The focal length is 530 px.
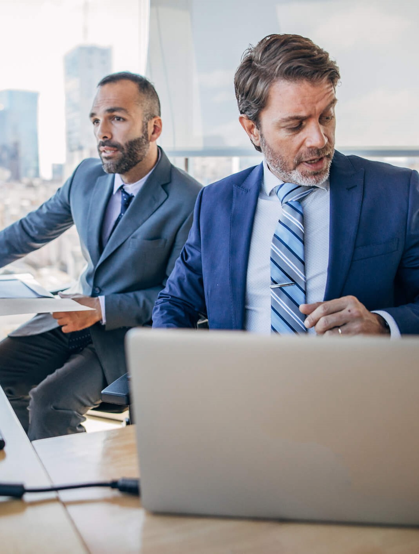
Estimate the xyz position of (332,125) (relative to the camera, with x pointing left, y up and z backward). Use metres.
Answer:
(-0.35, 0.43, -1.52)

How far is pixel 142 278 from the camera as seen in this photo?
2082 millimetres

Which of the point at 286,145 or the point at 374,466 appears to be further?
the point at 286,145

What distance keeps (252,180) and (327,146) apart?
251mm

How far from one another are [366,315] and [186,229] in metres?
0.97

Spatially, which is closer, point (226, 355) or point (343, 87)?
point (226, 355)

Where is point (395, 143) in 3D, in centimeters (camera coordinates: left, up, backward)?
(-79, 57, -226)

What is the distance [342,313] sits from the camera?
1.21 m

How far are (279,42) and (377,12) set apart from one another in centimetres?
89

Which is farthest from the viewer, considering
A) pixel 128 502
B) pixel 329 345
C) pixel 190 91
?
pixel 190 91

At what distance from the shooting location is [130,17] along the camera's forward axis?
274cm

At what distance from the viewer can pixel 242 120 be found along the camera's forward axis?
1.71 meters

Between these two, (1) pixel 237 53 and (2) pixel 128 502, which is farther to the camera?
(1) pixel 237 53

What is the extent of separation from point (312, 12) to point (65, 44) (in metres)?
1.38

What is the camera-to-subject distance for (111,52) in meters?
2.87

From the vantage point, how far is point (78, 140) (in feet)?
9.79

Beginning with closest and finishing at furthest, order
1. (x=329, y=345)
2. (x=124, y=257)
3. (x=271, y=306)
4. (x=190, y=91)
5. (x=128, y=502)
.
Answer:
(x=329, y=345) → (x=128, y=502) → (x=271, y=306) → (x=124, y=257) → (x=190, y=91)

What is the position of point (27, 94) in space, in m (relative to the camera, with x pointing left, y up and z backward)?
(0.96, 0.97, -2.82)

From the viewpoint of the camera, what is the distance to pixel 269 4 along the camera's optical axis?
90.5 inches

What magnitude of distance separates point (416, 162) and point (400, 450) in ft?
6.62

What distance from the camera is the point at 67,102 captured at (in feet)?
9.68

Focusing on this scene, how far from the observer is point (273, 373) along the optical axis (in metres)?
0.60

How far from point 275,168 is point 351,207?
26cm
